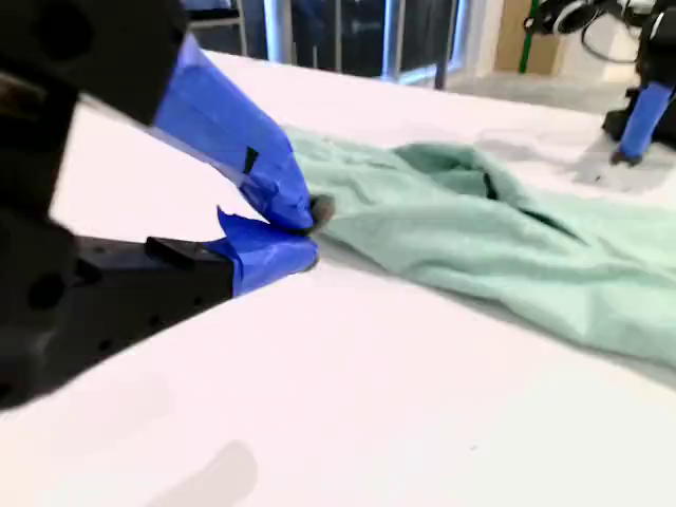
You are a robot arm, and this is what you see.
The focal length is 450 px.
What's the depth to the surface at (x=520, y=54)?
368.6 centimeters.
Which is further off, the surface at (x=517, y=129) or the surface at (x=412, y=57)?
The surface at (x=412, y=57), by depth.
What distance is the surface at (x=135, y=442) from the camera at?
About 14.7 centimeters.
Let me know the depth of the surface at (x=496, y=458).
Maybe 14.9 centimeters.
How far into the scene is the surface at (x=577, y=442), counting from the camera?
Its depth is about 15.6 centimeters.
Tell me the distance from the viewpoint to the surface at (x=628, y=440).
15.8 centimeters.
